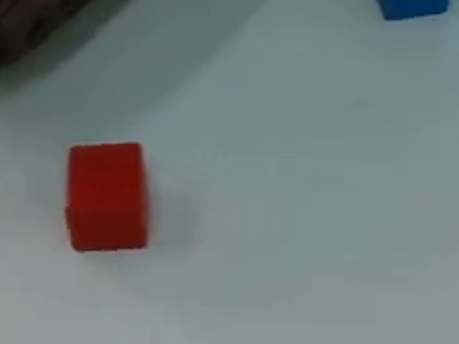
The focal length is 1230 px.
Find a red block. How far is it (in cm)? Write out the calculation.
Position in the image: (106, 173)
Opposite edges: (107, 144), (107, 249)
Size in the image = 249 - 144 = 105 px
Actual size: about 4.0 cm
Distance from the camera = focal length * actual size / size in the image = 1230 * 4.0 / 105 = 46.9 cm
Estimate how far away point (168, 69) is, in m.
0.535
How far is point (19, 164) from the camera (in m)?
0.501
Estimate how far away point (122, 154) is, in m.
0.466
